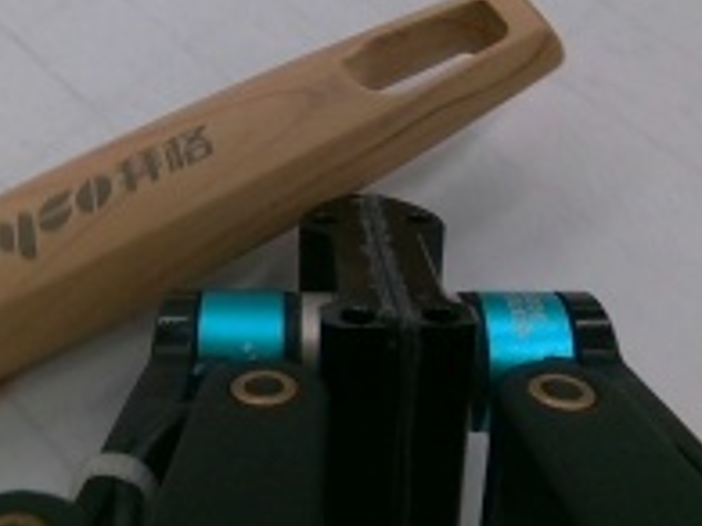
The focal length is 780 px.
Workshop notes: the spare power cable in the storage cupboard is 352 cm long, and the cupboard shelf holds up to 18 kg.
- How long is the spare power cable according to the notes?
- The spare power cable is 352 cm long.
- How far away does point (621, 444) sit from the point where this was shot?
- Roughly 2.6 inches.
- Which is nearer to us in this shot, point (102, 23) or the handle located at (120, 228)?
- The handle located at (120, 228).
- Find the depth of point (621, 297).
- Roughly 4.7 inches.
- Is point (163, 81) nearer the camera than point (315, 99), or is it the reverse?
- Point (315, 99).
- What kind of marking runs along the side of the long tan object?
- Dark printed lettering and characters
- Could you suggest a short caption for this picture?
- Robot gripper beside a wooden handle
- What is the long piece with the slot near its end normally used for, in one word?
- Holding
